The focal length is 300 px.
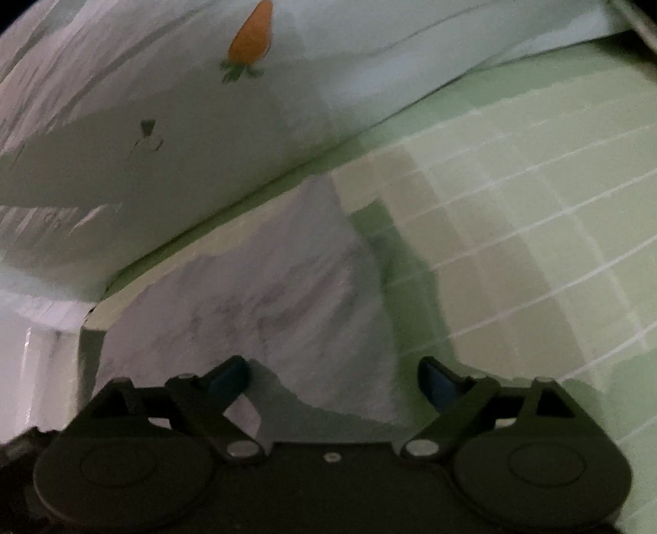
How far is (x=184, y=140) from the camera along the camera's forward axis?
21.4 cm

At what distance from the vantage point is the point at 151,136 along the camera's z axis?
0.197 metres

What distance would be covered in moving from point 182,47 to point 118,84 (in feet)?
0.192

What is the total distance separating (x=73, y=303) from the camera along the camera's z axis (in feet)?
1.423

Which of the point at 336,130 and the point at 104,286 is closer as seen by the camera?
the point at 336,130

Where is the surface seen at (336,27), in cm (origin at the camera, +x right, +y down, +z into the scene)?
(0.2, -17.7, 15.4)

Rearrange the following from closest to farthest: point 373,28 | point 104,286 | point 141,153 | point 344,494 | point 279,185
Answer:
point 344,494 → point 373,28 → point 141,153 → point 279,185 → point 104,286

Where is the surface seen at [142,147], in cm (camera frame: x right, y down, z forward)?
(-16.4, -11.7, 20.4)

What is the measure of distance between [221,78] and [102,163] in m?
0.140

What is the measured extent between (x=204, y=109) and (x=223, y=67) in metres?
0.040

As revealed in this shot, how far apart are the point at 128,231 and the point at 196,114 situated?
188 mm

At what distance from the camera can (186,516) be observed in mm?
34

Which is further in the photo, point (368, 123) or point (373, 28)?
point (368, 123)

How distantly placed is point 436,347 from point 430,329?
0.012 meters

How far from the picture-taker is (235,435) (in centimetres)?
6.1

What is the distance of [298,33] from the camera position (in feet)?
0.502

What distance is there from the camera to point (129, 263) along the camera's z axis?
36.8 centimetres

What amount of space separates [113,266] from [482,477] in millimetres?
478

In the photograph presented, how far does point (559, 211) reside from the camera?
0.517ft

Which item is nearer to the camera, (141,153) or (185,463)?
(185,463)

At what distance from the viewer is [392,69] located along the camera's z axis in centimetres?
20.1

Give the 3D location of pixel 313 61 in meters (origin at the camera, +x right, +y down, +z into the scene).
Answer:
(-0.015, -0.162, 0.178)

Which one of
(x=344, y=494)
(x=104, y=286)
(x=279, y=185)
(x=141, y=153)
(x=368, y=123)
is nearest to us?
(x=344, y=494)
